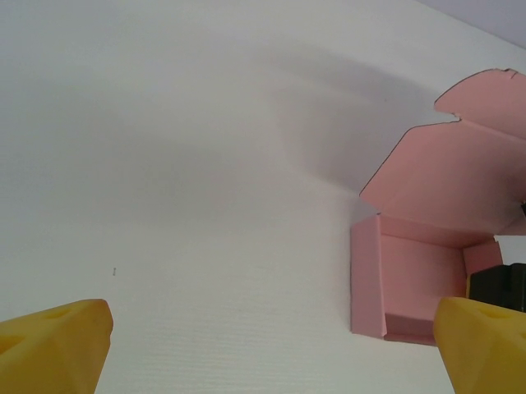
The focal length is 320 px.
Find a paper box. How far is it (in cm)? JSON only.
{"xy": [448, 190], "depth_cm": 25.9}
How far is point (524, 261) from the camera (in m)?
0.382
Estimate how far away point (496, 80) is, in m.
0.184
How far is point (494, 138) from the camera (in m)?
0.215
